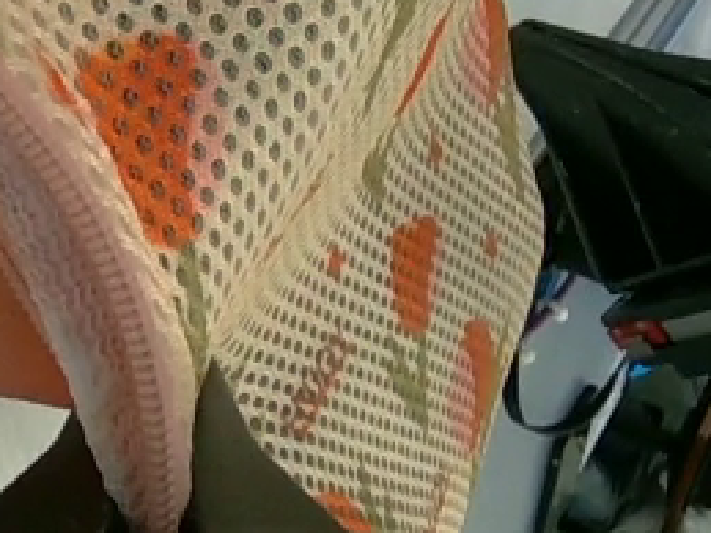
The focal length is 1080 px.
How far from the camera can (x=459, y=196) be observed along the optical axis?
203 millimetres

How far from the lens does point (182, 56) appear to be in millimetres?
114

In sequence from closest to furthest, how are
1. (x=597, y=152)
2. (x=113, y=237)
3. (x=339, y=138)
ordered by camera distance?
1. (x=113, y=237)
2. (x=339, y=138)
3. (x=597, y=152)

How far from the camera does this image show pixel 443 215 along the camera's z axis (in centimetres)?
19.9

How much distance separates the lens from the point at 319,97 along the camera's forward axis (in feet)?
0.436

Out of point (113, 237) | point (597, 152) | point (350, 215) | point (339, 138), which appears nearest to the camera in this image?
point (113, 237)

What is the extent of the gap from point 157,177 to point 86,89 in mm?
13

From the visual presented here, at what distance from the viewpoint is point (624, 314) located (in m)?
0.311

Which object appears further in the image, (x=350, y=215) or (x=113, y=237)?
(x=350, y=215)

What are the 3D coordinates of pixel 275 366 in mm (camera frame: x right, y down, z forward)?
(-12, 15, 158)

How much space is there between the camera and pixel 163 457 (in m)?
0.102

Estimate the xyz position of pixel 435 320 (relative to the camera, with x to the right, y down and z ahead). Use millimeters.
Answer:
(14, 9, 199)

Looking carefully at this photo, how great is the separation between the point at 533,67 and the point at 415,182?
13.2cm

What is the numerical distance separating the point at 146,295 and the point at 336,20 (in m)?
0.051

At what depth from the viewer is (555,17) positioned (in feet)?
1.591

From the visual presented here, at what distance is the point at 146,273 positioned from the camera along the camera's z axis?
0.099 meters

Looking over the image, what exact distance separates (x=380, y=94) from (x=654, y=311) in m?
0.159

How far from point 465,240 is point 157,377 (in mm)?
115

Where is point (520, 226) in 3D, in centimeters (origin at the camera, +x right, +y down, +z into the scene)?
(3.2, -0.8, 22.3)

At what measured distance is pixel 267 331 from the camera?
0.510ft

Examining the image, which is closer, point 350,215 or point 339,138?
point 339,138
